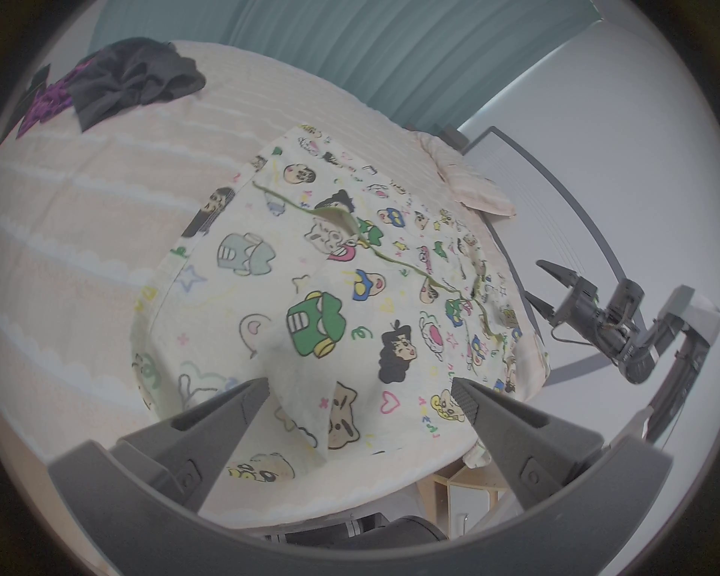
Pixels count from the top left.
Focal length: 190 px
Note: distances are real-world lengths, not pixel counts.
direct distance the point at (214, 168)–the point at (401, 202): 30.4 cm
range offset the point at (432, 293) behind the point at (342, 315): 9.3 cm
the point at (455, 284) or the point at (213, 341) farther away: the point at (455, 284)
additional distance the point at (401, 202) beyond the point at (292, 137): 9.8 cm
